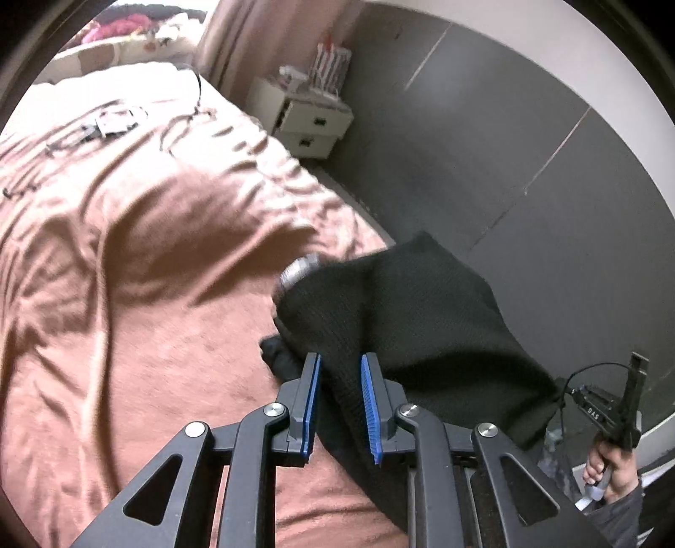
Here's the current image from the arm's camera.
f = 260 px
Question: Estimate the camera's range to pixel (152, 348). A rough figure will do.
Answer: 16 centimeters

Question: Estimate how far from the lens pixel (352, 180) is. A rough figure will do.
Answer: 127 centimeters

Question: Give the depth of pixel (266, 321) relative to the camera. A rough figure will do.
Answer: 22 centimeters

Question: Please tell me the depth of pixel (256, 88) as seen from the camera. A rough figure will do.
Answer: 90 centimeters

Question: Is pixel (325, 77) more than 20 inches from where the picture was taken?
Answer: Yes

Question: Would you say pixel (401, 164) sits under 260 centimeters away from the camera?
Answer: Yes

